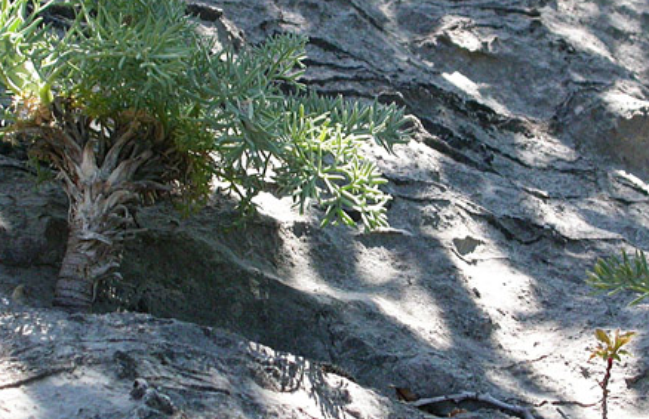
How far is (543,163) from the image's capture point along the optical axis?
3530 mm

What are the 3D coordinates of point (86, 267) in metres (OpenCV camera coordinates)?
(-0.51, 0.12, 2.31)

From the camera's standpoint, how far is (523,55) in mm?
3879

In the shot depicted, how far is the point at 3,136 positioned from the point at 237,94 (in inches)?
23.0

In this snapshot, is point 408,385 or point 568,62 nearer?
point 408,385

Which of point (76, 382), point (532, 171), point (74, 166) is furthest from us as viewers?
point (532, 171)

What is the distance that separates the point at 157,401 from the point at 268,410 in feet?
0.78

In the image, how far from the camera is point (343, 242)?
2925mm

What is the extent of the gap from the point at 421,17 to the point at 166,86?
2.05 meters

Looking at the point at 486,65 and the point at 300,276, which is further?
the point at 486,65

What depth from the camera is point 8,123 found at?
96.6 inches

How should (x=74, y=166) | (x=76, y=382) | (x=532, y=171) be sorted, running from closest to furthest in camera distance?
(x=76, y=382) < (x=74, y=166) < (x=532, y=171)

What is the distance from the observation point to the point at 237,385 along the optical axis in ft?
6.61

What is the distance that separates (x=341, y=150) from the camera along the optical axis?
2283 millimetres

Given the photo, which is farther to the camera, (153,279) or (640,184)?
(640,184)

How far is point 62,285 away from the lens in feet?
7.57

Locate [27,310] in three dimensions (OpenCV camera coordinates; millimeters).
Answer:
(-592, 200, 2151)

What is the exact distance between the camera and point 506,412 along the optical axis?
238cm

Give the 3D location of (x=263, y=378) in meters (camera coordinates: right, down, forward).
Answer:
(-0.12, 0.33, 2.09)

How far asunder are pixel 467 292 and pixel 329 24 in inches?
50.7

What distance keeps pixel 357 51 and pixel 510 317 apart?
49.2 inches

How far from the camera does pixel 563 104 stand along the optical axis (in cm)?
373

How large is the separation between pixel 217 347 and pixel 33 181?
0.78 metres
